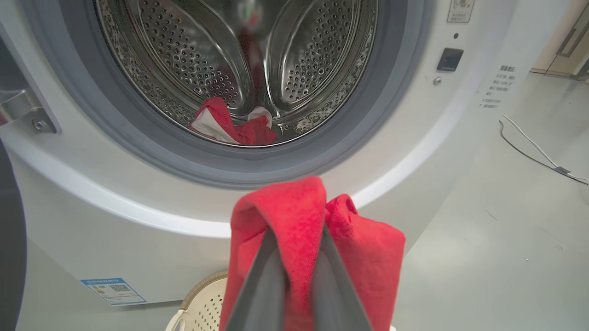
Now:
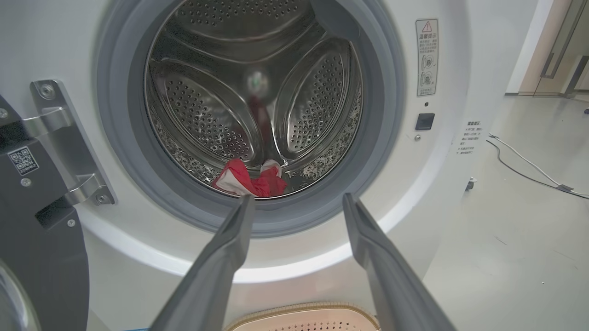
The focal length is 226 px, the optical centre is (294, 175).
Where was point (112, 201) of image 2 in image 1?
[53, 130]
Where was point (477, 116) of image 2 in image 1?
[513, 61]
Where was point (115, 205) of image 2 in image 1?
[58, 134]
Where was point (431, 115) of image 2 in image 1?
[459, 52]
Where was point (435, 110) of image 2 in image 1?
[464, 46]
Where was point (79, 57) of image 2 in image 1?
out of view
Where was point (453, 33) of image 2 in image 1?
out of view
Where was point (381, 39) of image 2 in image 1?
out of view
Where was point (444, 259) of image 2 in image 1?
[431, 229]
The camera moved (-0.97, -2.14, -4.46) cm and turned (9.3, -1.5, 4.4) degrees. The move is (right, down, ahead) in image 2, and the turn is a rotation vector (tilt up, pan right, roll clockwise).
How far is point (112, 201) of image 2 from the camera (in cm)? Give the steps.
In image 1: (53, 130)
Lens distortion: too large to triangulate
Estimated depth ≈ 23.7 cm
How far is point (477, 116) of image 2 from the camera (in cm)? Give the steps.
In image 1: (513, 61)
Lens distortion: too large to triangulate
Estimated depth ≈ 25.3 cm
